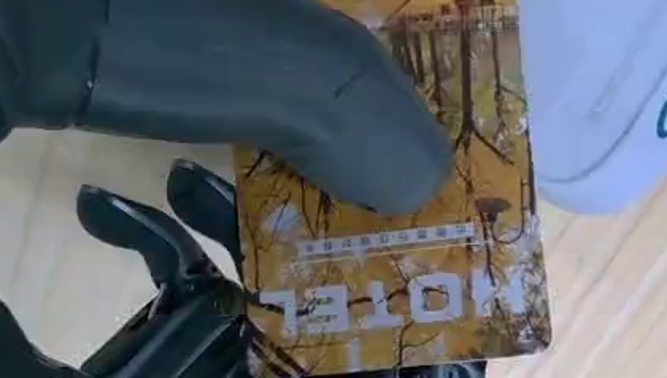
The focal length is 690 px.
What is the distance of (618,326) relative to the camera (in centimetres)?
21.0

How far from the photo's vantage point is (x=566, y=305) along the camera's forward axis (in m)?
0.205

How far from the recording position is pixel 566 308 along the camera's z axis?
0.673 feet

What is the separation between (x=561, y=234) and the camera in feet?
0.630

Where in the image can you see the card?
[397,267]
